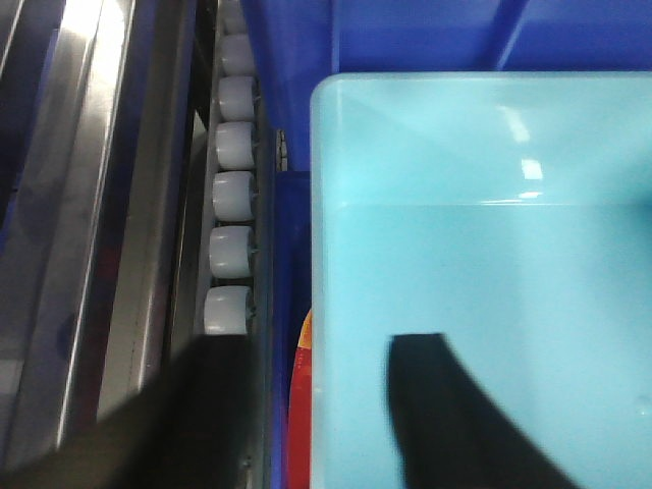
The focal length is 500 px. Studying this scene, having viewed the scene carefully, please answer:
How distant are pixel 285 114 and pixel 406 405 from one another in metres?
0.217

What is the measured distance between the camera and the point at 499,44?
218 mm

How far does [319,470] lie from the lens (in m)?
0.156

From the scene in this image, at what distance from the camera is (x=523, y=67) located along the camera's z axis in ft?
0.749

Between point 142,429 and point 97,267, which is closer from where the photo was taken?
point 142,429

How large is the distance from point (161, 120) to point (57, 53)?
0.255 feet

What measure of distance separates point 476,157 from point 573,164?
0.177ft

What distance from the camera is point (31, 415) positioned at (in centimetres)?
23.4

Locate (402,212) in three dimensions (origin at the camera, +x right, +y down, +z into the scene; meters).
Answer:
(0.057, -0.005, 0.298)

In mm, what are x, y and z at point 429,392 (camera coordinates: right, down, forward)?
(21, 29, 87)

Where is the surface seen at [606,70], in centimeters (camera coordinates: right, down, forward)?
(13.8, -6.9, 23.1)

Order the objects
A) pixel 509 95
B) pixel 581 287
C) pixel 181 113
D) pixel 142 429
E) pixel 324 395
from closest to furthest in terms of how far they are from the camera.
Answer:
1. pixel 142 429
2. pixel 324 395
3. pixel 509 95
4. pixel 581 287
5. pixel 181 113

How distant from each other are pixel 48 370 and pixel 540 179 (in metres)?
0.272

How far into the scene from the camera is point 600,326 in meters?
0.274

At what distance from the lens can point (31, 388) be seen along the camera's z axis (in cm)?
24.0

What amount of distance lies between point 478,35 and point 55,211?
23.3 cm

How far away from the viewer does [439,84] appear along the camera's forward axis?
226 millimetres

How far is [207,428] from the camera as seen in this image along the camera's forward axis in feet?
0.268

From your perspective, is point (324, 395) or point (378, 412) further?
point (378, 412)

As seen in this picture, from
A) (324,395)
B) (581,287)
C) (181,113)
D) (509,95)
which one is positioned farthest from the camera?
(181,113)

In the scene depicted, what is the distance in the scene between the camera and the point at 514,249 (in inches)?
11.32

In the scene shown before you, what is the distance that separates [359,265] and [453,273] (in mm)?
53

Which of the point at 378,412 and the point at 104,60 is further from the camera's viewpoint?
the point at 104,60
